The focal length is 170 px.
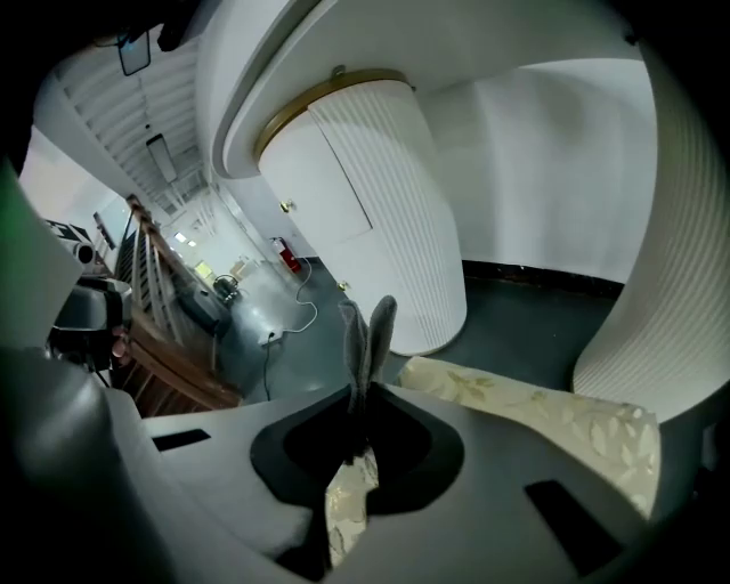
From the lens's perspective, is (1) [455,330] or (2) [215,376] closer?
(1) [455,330]

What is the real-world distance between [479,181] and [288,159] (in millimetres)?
571

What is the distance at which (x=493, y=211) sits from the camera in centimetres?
48.0

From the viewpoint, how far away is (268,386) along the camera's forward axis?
81.2 centimetres

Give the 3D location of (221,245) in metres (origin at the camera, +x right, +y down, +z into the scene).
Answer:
(-3.757, -1.327, 3.704)

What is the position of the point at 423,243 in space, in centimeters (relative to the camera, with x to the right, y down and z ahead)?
(12.1, -10.6, 32.9)

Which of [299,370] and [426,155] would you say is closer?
[426,155]

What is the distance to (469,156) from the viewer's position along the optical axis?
1.330 ft

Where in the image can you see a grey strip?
(367, 332)

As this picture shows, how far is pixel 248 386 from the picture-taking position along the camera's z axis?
2.857 feet

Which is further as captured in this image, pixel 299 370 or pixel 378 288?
pixel 299 370

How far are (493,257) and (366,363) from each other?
2.452 ft

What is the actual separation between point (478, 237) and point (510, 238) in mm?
122

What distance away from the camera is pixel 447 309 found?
461 millimetres

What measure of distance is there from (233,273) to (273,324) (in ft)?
12.742

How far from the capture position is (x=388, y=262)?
343 mm

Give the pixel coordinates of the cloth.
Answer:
(548, 428)

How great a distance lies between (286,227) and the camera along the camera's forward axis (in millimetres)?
1604

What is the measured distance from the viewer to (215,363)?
1.196 meters
